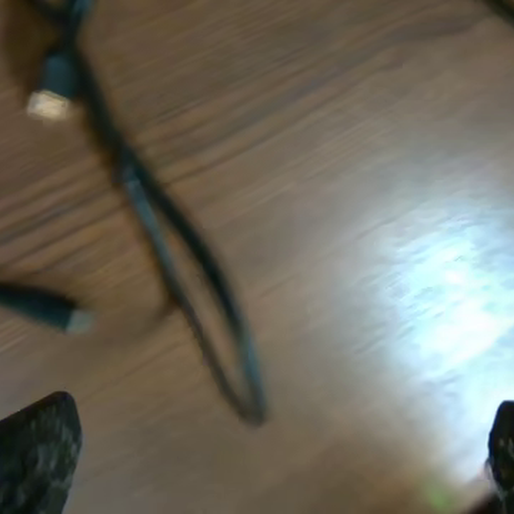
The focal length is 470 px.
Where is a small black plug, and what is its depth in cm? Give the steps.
Location: (54, 94)
Opposite edges: (43, 121), (69, 57)
Size in the image = √((69 - 43)² + (121 - 57)²) = 69 px
True size ≈ 3.0 cm
Distance = focal length × true size / size in the image = 470 × 3.0 / 69 = 20.4 cm
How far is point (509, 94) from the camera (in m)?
0.267
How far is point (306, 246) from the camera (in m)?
0.252
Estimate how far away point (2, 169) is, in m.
0.204
